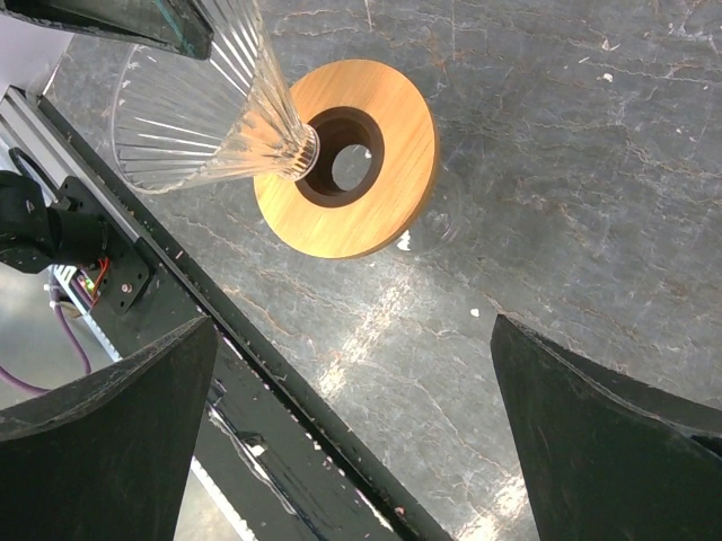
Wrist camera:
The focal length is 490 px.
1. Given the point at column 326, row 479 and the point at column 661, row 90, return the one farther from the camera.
The point at column 326, row 479.
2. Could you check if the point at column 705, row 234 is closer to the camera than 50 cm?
Yes.
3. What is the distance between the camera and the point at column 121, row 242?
55.6 cm.
